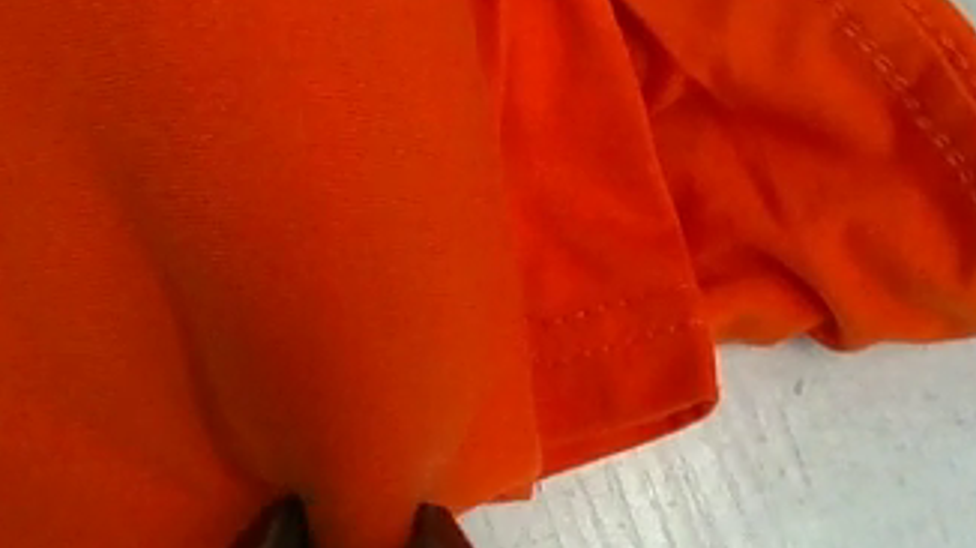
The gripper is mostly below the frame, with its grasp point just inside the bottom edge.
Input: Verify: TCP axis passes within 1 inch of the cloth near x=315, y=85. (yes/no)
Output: No
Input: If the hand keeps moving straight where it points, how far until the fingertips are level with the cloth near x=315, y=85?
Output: 1.4 inches.
